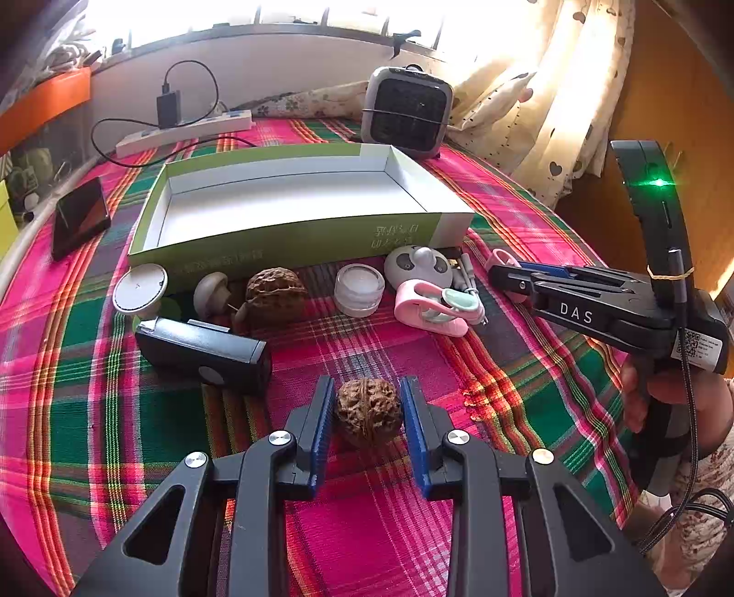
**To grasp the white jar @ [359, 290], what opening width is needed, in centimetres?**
It measures about 2.6 centimetres.

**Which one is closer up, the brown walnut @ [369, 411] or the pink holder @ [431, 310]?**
The brown walnut is nearer.

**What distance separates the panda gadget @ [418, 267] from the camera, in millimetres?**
Around 170 millimetres.

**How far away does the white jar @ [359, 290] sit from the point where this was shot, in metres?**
It's about 0.149 metres away.

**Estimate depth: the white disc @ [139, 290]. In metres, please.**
Around 0.106 metres.

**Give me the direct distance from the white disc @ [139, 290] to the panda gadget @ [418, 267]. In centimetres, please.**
15.8 centimetres

